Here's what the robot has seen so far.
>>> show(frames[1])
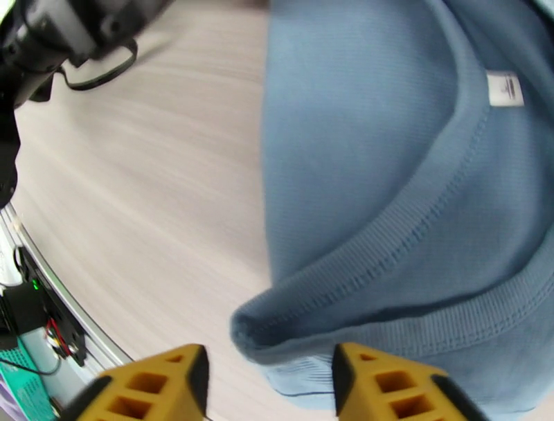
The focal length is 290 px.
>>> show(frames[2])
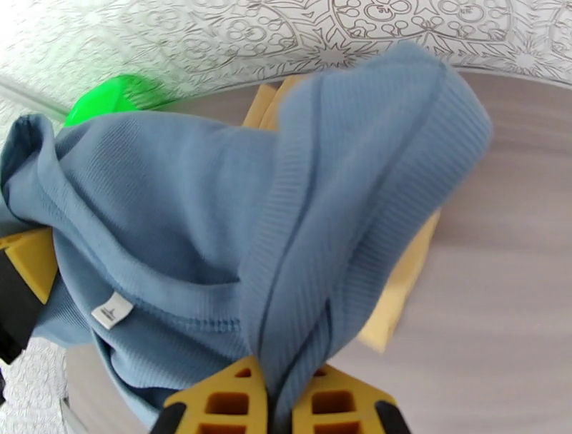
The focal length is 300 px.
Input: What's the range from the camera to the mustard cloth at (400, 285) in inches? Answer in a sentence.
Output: The estimated depth of the mustard cloth at (400, 285) from the camera is 8.2 in.
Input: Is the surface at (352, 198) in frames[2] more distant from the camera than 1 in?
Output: yes
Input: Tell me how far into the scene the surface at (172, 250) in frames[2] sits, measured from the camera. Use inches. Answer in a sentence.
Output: The camera depth at the surface at (172, 250) in frames[2] is 4.3 in.
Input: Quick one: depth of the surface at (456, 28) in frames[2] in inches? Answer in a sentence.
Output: The z-distance from the camera to the surface at (456, 28) in frames[2] is 8.3 in.
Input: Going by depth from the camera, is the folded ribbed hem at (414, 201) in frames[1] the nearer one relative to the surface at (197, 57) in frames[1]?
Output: yes
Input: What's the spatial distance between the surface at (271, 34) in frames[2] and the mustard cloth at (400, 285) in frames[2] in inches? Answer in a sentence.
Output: Going straight from the surface at (271, 34) in frames[2] to the mustard cloth at (400, 285) in frames[2] covers 11.4 in.
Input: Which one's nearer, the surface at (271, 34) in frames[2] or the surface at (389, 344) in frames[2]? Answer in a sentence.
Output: Measured from the camera, the closer of the surface at (271, 34) in frames[2] and the surface at (389, 344) in frames[2] is the surface at (389, 344) in frames[2].
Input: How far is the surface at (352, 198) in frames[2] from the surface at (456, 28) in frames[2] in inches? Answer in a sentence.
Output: The estimated distance from the surface at (456, 28) in frames[2] to the surface at (352, 198) in frames[2] is 11.2 in.
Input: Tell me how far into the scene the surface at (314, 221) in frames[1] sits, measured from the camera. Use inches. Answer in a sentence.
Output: The surface at (314, 221) in frames[1] lies at roughly 4.7 in from the camera.
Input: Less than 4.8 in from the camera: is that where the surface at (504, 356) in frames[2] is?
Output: no
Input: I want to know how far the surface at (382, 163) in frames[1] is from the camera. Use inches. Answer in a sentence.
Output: The surface at (382, 163) in frames[1] sits 4.2 in from the camera.
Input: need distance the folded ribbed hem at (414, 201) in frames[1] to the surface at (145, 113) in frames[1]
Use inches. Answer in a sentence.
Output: The surface at (145, 113) in frames[1] lies at a distance from the folded ribbed hem at (414, 201) in frames[1] of about 6.2 in.
